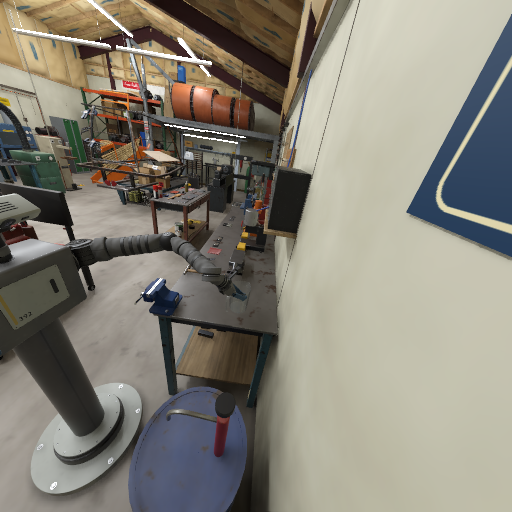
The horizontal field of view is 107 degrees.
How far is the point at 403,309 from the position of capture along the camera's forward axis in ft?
0.821

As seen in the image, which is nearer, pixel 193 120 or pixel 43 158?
pixel 43 158

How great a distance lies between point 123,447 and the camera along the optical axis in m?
1.157

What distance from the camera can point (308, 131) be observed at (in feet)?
3.907

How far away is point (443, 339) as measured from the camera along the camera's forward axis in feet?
0.639

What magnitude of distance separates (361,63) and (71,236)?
263.4 centimetres

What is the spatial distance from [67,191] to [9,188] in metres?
4.900

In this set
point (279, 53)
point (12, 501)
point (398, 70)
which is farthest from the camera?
point (279, 53)

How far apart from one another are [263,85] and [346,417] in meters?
8.704

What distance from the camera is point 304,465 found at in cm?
46.8

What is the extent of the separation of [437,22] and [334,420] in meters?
0.675

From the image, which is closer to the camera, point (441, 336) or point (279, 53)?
point (441, 336)

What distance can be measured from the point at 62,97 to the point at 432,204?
11305 millimetres

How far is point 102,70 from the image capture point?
291.55 inches

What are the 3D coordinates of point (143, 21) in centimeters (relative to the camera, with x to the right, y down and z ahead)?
(-385.2, -802.9, 647.6)

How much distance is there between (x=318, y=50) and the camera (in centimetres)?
109.8

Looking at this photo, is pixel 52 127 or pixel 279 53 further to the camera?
pixel 52 127

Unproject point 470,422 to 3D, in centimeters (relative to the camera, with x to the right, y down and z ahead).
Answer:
(18.4, 14.3, 16.2)

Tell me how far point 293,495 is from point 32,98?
420.89 inches

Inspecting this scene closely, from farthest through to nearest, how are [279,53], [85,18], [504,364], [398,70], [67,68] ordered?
[67,68] → [85,18] → [279,53] → [398,70] → [504,364]

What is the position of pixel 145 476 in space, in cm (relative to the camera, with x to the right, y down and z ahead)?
(-37.5, 74.9, 64.3)

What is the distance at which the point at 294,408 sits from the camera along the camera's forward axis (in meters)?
0.608

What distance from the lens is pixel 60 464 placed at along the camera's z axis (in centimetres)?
106.4
